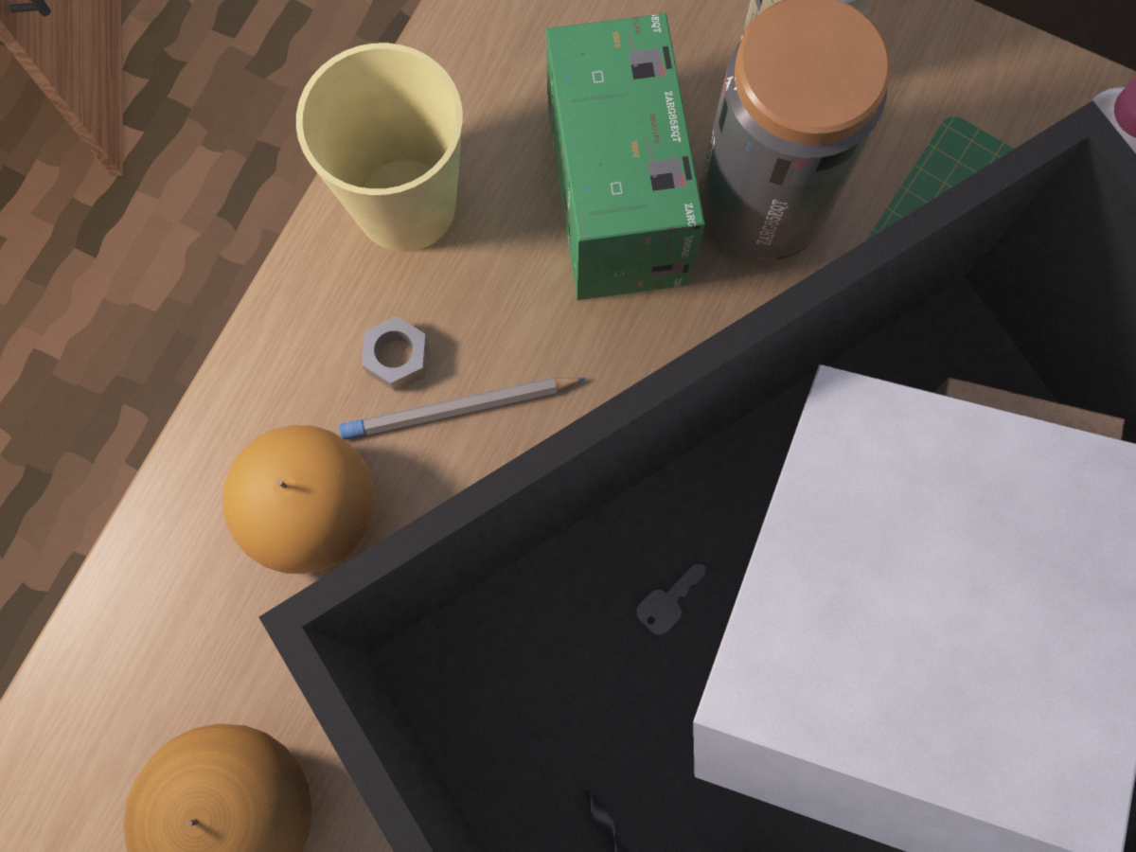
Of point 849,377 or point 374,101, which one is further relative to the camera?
point 374,101

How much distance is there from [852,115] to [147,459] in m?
0.396

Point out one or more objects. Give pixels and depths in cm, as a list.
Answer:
- box (623, 156): 61.4 cm
- jar (791, 125): 54.8 cm

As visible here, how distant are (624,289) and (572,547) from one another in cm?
14.2

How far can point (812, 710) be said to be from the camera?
1.476 feet

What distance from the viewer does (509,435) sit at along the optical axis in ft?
2.200

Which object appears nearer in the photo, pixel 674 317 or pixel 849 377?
pixel 849 377

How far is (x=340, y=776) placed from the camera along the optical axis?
629mm

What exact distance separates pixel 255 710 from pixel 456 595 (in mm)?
117

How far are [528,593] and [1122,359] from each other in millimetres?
309

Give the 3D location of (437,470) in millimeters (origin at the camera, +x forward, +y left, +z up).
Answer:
(666, 69, -23)

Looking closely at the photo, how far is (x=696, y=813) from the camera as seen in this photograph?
0.621 m

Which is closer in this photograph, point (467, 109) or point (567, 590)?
point (567, 590)

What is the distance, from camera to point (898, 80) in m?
0.720

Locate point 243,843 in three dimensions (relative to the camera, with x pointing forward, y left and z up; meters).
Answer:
(0.552, 0.142, -0.183)

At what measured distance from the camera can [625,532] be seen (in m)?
0.654

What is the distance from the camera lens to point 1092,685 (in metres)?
0.445

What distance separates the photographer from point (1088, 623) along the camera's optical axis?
458 mm
